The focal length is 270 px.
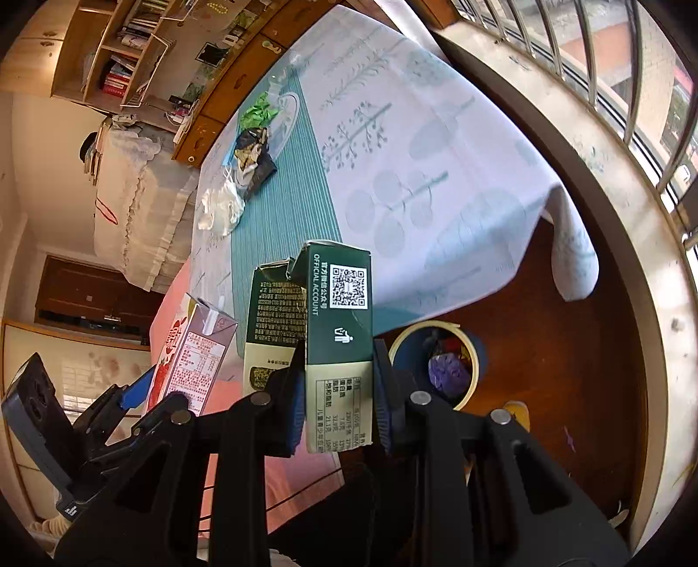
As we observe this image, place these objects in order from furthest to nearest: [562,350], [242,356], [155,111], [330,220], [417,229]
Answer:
[155,111], [562,350], [242,356], [330,220], [417,229]

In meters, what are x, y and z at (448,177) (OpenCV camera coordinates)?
(0.081, -0.074, 0.185)

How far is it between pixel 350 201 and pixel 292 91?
31.5 cm

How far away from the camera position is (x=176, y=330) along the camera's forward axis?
0.552 feet

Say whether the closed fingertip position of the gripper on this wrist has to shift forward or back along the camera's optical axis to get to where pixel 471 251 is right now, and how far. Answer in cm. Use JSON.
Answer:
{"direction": "forward", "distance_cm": 4.8}

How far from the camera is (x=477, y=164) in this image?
169 millimetres

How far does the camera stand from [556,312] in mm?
574

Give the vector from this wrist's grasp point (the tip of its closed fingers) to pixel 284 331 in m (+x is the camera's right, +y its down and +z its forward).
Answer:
(-0.034, -0.004, 0.018)

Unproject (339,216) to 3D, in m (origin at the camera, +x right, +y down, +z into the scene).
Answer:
(-0.002, -0.056, 0.259)

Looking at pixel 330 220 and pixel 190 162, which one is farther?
pixel 190 162

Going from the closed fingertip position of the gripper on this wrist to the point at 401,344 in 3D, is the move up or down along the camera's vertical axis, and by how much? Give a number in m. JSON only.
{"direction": "down", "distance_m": 0.145}

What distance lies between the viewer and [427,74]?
0.682 feet

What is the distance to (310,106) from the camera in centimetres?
34.3

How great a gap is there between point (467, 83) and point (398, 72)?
0.094 metres

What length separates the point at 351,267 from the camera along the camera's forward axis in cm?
11.0

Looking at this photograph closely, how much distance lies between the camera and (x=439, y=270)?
0.633ft

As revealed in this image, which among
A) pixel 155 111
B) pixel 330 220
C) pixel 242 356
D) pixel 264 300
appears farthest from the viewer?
pixel 155 111

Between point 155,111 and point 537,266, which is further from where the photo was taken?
point 155,111

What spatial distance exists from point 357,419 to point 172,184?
5.366 ft

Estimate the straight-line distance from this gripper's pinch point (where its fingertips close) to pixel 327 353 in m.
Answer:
0.033

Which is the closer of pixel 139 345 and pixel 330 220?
pixel 330 220

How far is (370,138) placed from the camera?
0.812 feet

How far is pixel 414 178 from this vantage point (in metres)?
0.206

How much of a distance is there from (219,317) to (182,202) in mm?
1543

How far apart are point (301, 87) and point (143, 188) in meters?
1.453

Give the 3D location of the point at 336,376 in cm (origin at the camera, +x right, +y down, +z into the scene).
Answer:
(-0.2, 4.0, 9.8)

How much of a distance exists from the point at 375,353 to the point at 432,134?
0.619 ft
